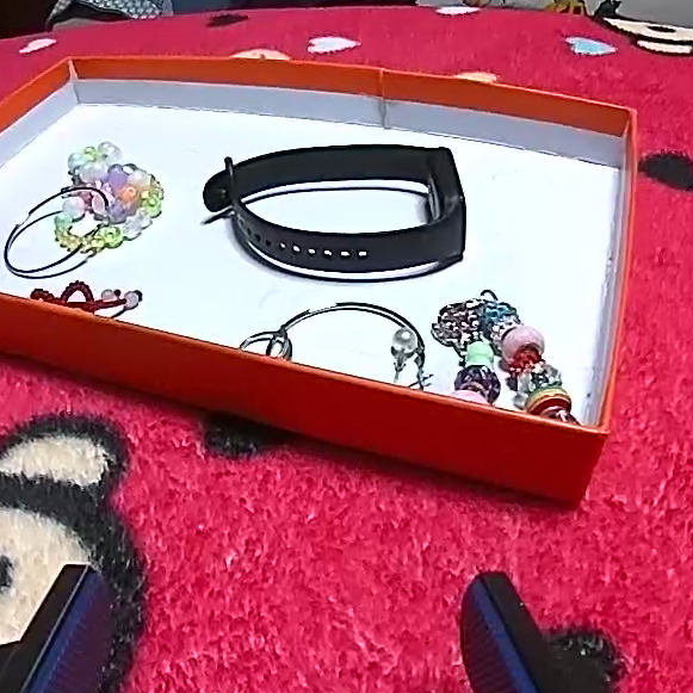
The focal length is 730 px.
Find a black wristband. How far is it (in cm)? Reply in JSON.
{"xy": [326, 254], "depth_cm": 24.3}
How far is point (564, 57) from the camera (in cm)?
37.4
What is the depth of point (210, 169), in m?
0.312
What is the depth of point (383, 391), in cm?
17.4
